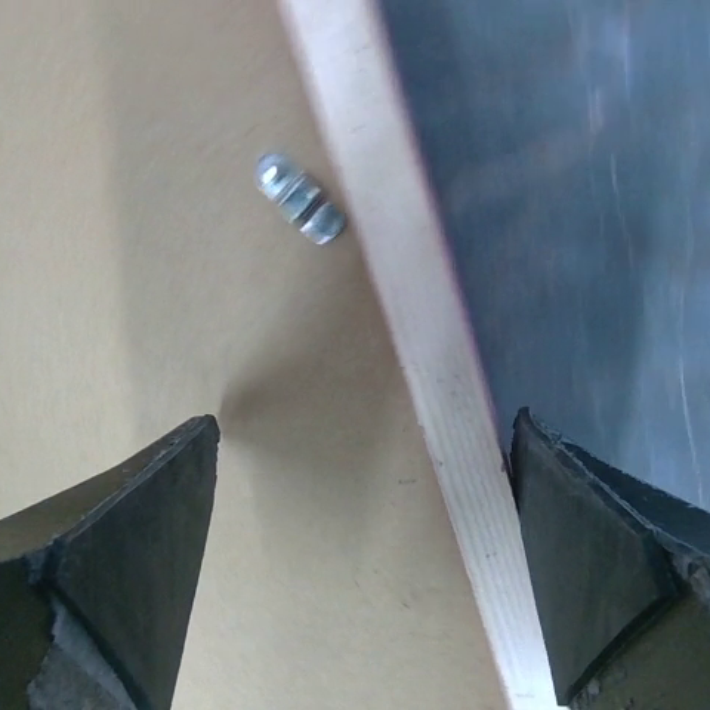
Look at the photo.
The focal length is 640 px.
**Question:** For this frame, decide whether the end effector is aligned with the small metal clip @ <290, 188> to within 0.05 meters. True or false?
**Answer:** true

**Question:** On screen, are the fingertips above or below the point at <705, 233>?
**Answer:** below

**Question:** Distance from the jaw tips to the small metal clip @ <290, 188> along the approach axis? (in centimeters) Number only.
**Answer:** 4.8

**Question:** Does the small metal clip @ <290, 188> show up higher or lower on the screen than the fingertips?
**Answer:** higher

